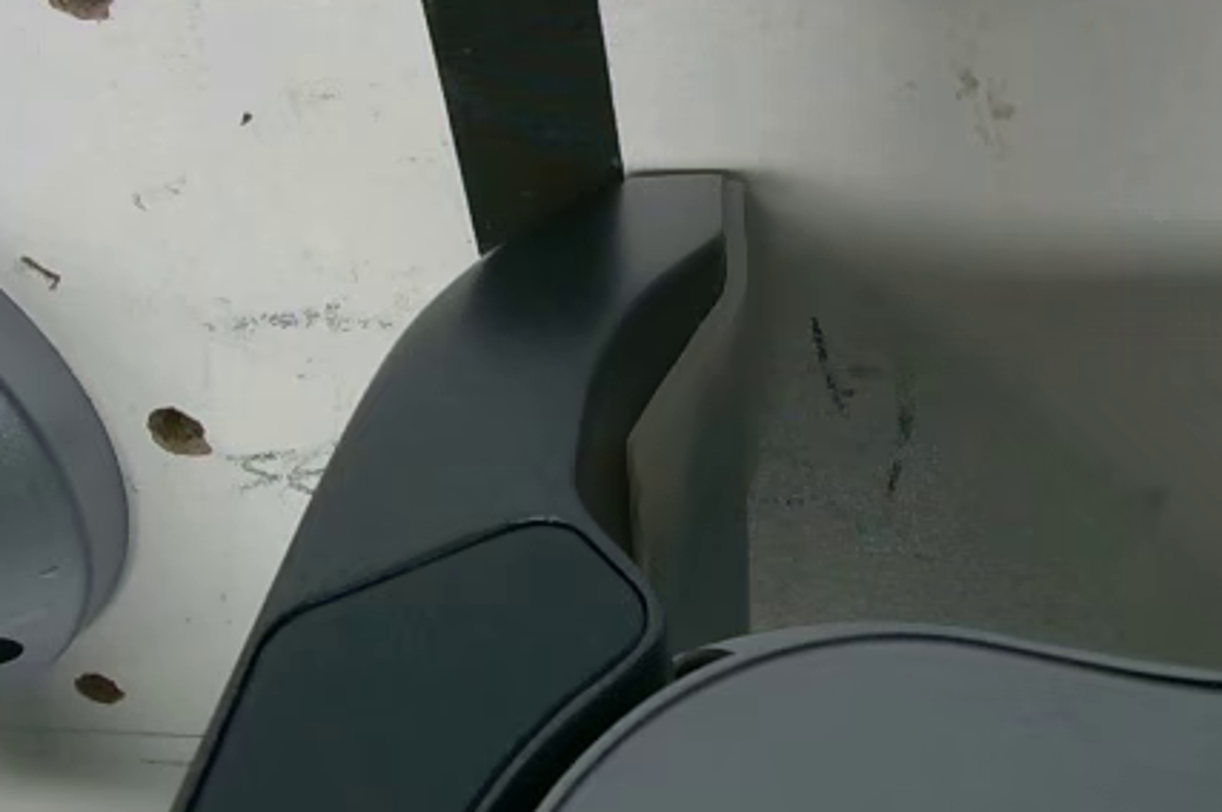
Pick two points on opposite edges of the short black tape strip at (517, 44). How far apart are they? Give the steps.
True size ≈ 1.9 cm
Opposite edges: (437, 56), (601, 33)
Apparent size = √((601 - 437)² + (56 - 33)²) = 166 px
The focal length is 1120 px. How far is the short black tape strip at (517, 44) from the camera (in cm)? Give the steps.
Distance from the camera = focal length × true size / apparent size = 1120 × 1.9 / 166 = 12.8 cm
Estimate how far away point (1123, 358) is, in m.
0.138
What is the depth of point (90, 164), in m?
0.135
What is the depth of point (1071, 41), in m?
0.117
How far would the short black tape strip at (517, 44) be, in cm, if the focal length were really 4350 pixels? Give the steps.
Distance from the camera = focal length × true size / apparent size = 4350 × 1.9 / 166 = 49.8 cm
